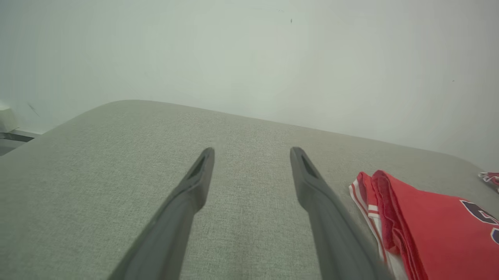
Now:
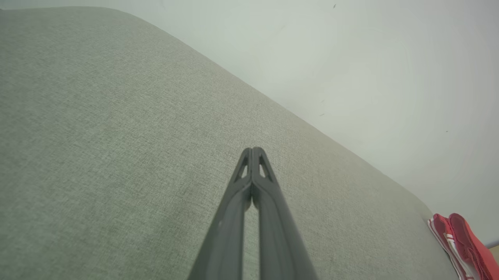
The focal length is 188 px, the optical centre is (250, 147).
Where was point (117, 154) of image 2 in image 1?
[146, 219]
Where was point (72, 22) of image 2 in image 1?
[87, 126]
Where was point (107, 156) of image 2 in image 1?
[139, 224]
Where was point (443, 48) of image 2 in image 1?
[408, 9]
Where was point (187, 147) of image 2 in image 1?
hidden
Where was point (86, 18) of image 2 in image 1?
[97, 118]
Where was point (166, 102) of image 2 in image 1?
[174, 162]
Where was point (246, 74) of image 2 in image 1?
[240, 107]
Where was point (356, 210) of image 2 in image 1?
hidden
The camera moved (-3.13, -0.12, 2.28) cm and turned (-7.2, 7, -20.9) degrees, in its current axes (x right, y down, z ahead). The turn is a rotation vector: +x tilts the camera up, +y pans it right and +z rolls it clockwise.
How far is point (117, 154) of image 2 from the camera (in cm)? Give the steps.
In image 1: (146, 219)
Lens distortion: small
Corrected for the turn = (146, 219) rotated by (7.2, -7, 20.9) degrees = (101, 151)
Parallax in x = 101 − 117 = -16 px
Pixels from centre = 101 − 250 = -149 px
Depth = (focal length × move right − pixels from centre × move ahead) / parallax = (188 × (-3.13) − (-149) × 2.28) / (-16) = (-588.44 − (-339.72)) / (-16) = -248.72 / (-16) = 15.5 cm
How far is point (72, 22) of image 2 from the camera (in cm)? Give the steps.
In image 1: (87, 126)
Lens distortion: too large to triangulate
Depth ≈ 26.0 cm
